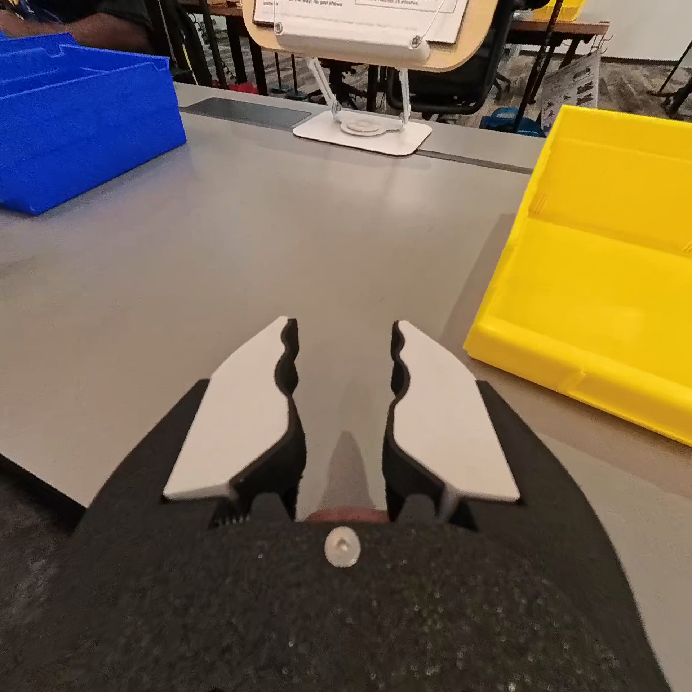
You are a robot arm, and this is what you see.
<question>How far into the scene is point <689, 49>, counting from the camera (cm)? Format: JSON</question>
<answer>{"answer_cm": 322.8}</answer>
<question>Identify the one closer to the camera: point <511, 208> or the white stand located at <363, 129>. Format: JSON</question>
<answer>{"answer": "point <511, 208>"}</answer>
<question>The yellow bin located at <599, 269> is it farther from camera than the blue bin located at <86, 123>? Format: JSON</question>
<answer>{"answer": false}</answer>
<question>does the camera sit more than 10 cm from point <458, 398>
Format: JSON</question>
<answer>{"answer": false}</answer>
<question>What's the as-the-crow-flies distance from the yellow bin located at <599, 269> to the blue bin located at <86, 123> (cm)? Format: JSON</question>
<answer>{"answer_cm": 60.6}</answer>
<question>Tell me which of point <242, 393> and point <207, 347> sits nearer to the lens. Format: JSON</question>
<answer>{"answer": "point <242, 393>"}</answer>
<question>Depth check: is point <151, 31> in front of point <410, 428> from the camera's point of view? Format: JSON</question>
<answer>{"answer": false}</answer>
